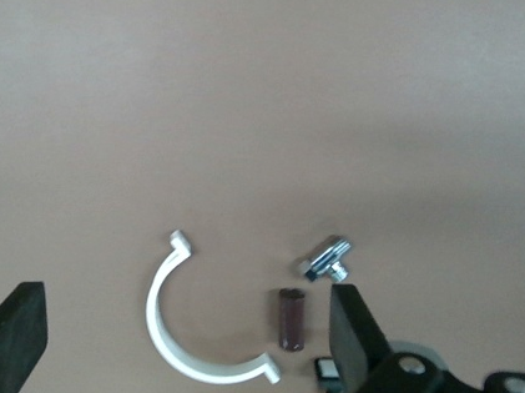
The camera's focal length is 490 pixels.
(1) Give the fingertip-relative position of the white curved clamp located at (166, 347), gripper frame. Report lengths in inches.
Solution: 2 in left, 8 in down, 14 in forward
